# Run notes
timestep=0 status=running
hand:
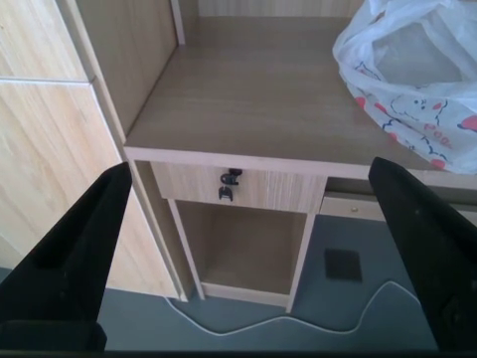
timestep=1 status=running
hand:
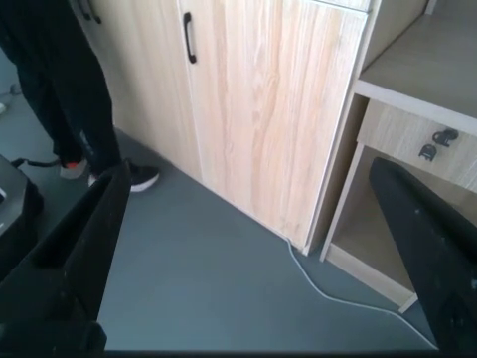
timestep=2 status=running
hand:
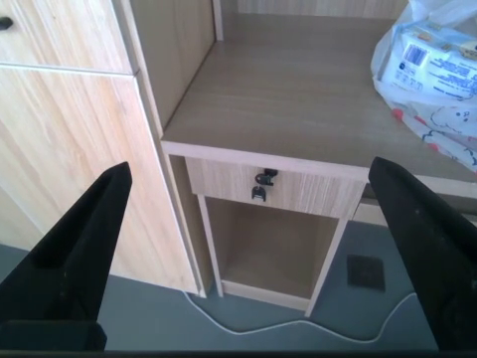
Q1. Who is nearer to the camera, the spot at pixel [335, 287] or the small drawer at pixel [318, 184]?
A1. the small drawer at pixel [318, 184]

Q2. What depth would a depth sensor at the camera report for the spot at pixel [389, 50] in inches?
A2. 21 in

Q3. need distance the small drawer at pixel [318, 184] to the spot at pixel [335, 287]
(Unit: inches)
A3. 26 in

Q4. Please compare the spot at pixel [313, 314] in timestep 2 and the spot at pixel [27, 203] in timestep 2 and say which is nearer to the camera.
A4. the spot at pixel [27, 203] in timestep 2

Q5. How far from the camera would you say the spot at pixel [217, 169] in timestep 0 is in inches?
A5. 20 in

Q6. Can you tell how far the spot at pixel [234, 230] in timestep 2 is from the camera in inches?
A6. 39 in

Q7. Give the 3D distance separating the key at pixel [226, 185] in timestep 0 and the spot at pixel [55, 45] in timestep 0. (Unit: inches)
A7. 12 in

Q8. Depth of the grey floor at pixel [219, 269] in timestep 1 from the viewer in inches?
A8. 43 in

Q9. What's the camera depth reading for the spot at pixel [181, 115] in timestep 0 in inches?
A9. 22 in

